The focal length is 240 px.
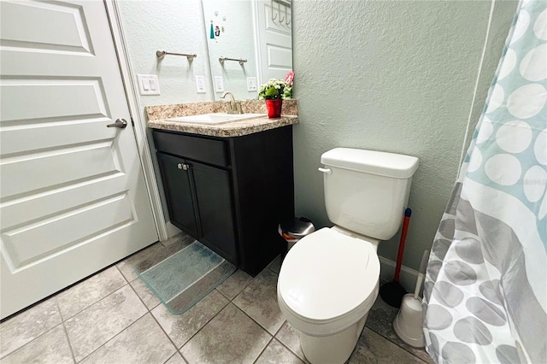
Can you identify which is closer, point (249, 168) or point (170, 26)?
point (249, 168)

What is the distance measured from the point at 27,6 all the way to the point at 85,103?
430mm

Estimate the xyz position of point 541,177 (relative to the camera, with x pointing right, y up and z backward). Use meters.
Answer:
(0.68, 0.01, -0.60)

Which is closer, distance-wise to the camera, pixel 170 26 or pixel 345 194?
pixel 345 194

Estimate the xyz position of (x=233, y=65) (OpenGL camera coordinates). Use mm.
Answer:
(-293, 861, -1743)

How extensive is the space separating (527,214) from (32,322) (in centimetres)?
207

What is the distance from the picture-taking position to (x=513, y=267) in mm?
658

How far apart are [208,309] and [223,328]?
145 millimetres

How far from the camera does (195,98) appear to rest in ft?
5.69

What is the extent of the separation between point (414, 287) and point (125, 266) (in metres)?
1.74

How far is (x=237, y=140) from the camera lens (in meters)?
1.08

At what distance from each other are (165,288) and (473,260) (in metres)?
1.46

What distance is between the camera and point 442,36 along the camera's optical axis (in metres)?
0.88

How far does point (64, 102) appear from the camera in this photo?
3.97 feet

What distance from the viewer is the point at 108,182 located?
1.44 metres

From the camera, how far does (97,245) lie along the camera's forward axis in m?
1.46

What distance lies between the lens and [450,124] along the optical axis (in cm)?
94

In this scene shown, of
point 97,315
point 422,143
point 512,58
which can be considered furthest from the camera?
point 97,315

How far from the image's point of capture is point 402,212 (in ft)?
3.36

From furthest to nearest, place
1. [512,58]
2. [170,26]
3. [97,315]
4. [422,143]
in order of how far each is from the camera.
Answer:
[170,26], [97,315], [422,143], [512,58]

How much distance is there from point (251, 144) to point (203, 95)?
2.87 feet

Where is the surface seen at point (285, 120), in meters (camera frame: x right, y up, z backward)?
(0.07, 0.34, -1.31)

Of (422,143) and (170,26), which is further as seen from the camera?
(170,26)
